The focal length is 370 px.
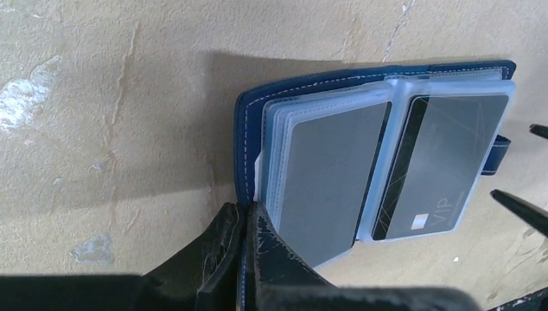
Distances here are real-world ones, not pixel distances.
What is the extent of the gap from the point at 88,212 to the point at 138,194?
2.0 centimetres

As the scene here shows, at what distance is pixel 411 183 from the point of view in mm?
187

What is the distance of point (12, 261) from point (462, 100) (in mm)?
200

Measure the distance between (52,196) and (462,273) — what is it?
0.977 ft

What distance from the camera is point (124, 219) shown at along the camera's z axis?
0.497 ft

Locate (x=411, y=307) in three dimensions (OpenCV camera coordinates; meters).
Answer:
(0.012, 0.013, 0.032)

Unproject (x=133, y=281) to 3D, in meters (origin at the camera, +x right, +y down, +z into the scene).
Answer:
(-0.013, 0.011, 0.033)

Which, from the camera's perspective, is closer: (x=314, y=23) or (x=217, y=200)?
(x=314, y=23)

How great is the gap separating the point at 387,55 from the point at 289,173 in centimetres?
6.8

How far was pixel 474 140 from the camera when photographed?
0.608 ft

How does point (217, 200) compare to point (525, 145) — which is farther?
point (525, 145)

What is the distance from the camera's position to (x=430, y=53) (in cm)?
16.9

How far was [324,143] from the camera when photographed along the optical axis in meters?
0.148

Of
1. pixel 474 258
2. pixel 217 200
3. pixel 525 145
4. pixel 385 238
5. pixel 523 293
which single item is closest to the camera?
pixel 217 200

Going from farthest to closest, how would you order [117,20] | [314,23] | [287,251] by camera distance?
[314,23] → [117,20] → [287,251]

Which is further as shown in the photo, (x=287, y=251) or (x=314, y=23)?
(x=314, y=23)

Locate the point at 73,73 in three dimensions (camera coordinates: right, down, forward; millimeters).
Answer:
(-64, -26, 116)

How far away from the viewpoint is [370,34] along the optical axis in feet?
0.498

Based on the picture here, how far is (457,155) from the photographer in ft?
0.613

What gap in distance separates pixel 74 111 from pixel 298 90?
0.263 ft

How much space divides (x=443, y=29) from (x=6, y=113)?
0.570 feet

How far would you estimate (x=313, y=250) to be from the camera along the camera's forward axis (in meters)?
0.180

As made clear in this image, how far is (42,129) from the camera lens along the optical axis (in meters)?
0.121
